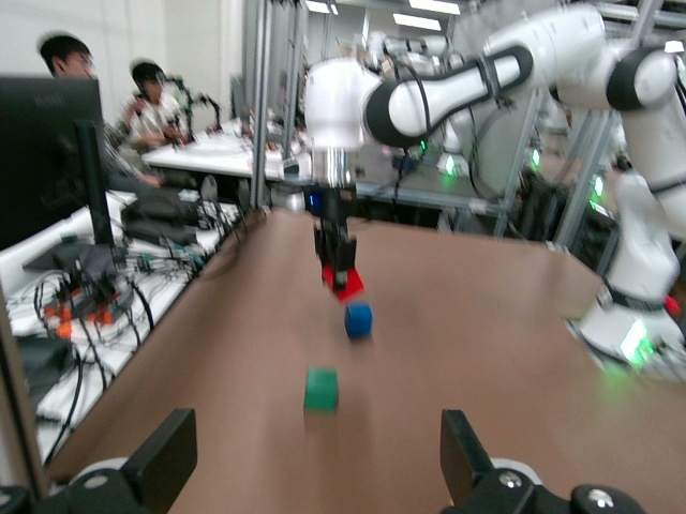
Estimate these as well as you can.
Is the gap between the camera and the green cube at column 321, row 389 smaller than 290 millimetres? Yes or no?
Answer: no
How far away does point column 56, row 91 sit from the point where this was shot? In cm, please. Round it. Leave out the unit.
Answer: 94
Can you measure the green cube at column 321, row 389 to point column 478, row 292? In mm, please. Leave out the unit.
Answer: 656
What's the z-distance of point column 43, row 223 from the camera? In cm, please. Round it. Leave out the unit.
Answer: 91
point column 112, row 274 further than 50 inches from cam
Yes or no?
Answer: no
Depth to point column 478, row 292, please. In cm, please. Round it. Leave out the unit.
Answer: 117
